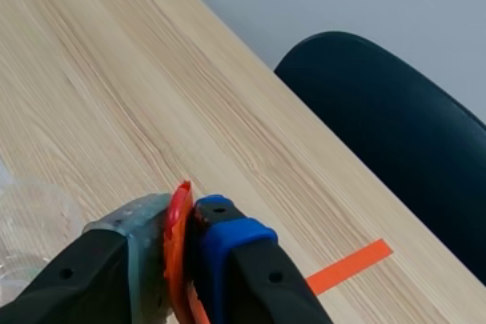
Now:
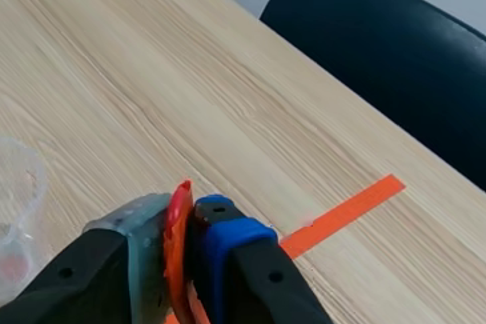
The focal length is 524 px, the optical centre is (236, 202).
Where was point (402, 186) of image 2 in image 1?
[390, 251]
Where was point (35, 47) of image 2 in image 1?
[65, 79]
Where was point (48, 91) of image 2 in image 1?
[76, 125]
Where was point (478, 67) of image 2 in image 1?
[470, 148]
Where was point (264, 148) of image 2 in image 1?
[269, 202]
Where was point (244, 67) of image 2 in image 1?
[257, 119]
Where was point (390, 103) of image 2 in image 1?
[387, 168]
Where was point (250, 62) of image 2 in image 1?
[263, 115]
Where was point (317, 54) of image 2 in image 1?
[325, 112]
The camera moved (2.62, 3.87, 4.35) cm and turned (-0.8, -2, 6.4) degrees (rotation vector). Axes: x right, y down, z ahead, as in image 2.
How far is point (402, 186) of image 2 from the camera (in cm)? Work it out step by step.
Match in image 1: (390, 251)
Lens distortion: small
Without the rotation = (390, 251) rotated by (0.8, 2, -6.4) degrees = (414, 225)
Disparity in y = 225 - 186 = 39 px
Pixels from centre = 225 - 202 = 23 px
Depth = (focal length · move down - pixels from centre · move ahead) / disparity = (524 · 3.87 - 23 · 4.35) / 39 = (2027.88 - 100.05) / 39 = 1927.83 / 39 = 49.4 cm
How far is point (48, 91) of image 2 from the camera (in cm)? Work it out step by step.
Match in image 1: (76, 125)
Lens distortion: small
Without the rotation = (76, 125) rotated by (0.8, 2, -6.4) degrees = (88, 136)
Disparity in y = 136 - 91 = 45 px
Pixels from centre = 136 - 202 = -66 px
Depth = (focal length · move down - pixels from centre · move ahead) / disparity = (524 · 3.87 - (-66) · 4.35) / 45 = (2027.88 - (-287.1)) / 45 = 2314.98 / 45 = 51.4 cm
